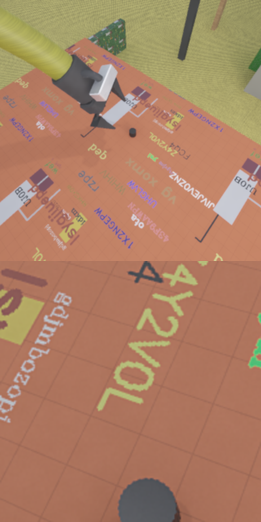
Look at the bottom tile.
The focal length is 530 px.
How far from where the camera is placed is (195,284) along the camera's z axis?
0.236 meters

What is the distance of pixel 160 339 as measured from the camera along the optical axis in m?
0.227

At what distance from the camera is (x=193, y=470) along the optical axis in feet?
0.662

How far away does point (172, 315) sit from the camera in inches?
9.10

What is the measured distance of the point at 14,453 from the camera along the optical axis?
21.6cm

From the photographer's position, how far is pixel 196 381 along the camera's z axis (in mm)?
217

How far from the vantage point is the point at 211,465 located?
0.202 m

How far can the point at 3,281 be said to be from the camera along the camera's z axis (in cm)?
25.4
